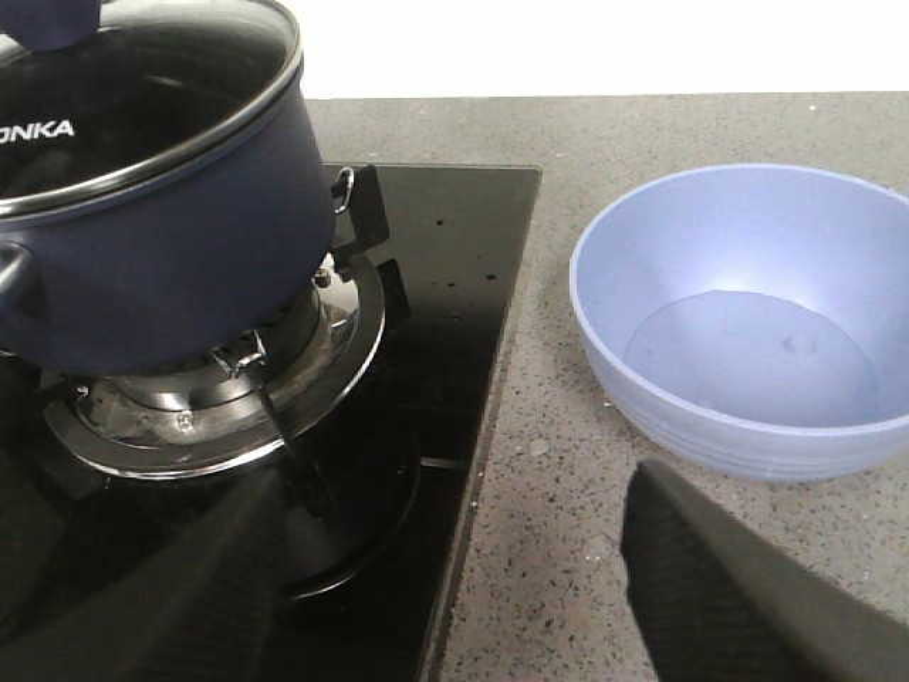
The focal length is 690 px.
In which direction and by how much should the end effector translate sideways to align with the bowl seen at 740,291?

Right by 0.14 metres

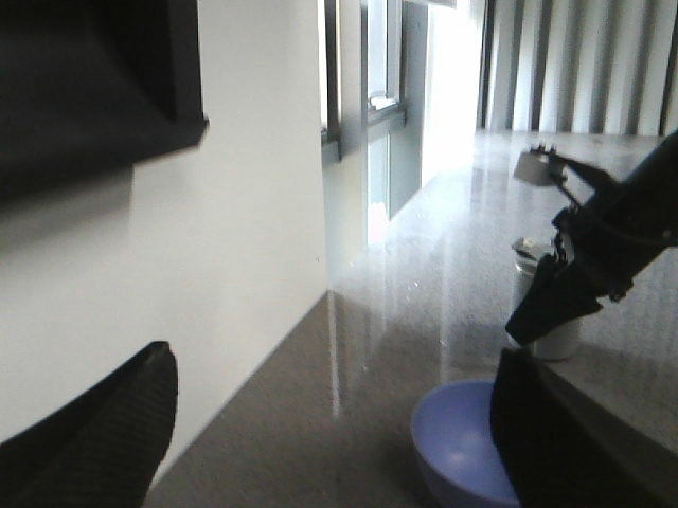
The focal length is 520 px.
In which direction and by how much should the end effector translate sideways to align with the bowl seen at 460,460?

Right by 0.12 metres

